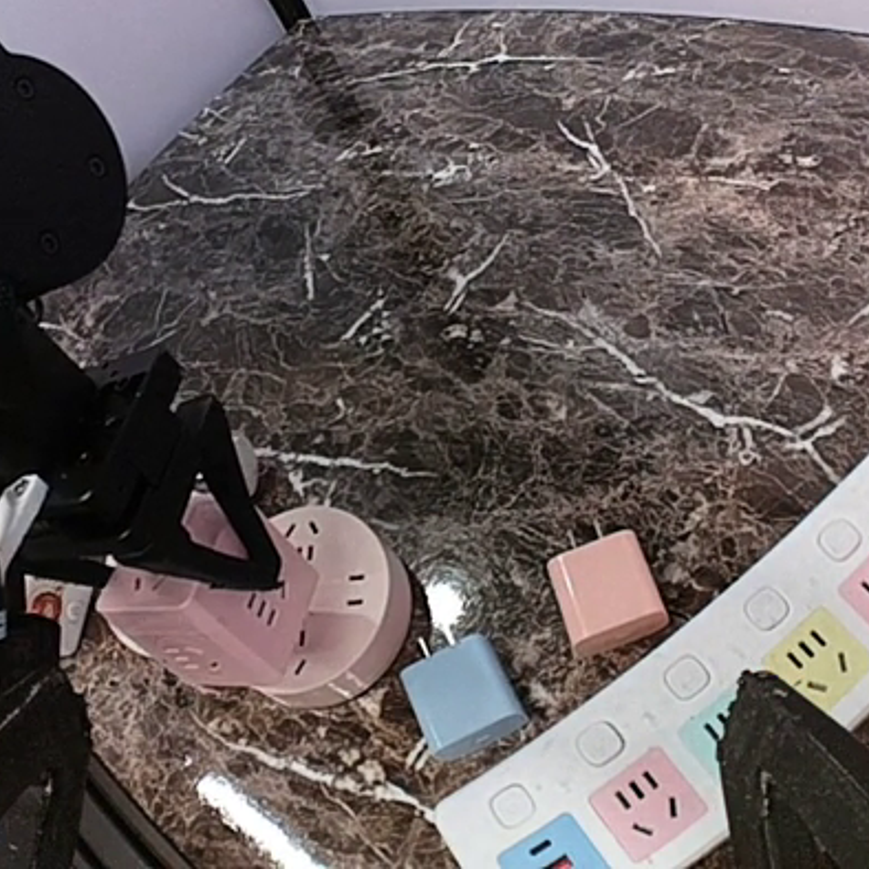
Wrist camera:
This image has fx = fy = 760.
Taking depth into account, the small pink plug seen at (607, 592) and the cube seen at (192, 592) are 16.8 cm apart.
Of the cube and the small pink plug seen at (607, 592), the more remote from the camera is the small pink plug.
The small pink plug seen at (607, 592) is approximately 4.0 cm in width.
